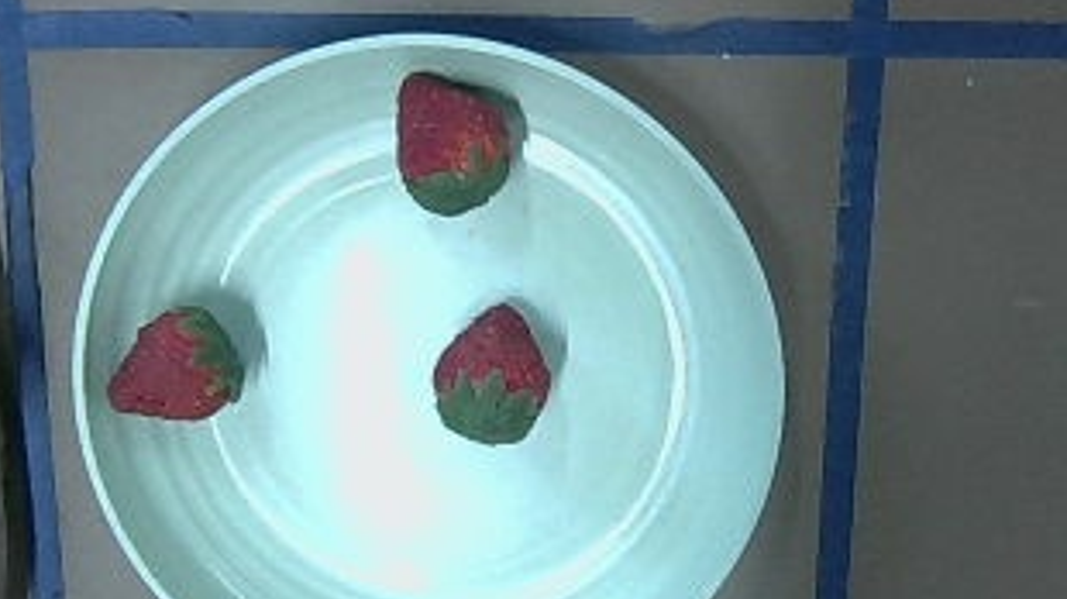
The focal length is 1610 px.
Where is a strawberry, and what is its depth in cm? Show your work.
Position in the image: (487, 373)
Opposite edges: (451, 426), (536, 340)
Apparent span = √((536 − 451)² + (426 − 340)²) = 121 px
Real span ≈ 3.3 cm
Depth = focal length × real span / apparent span = 1610 × 3.3 / 121 = 43.9 cm
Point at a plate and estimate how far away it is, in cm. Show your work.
Position in the image: (370, 538)
Opposite edges: (74, 380), (783, 380)
Apparent span = 783 − 74 = 709 px
Real span ≈ 19.6 cm
Depth = focal length × real span / apparent span = 1610 × 19.6 / 709 = 44.5 cm
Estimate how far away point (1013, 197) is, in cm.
44.7
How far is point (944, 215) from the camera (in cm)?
44.9
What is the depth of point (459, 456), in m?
0.47
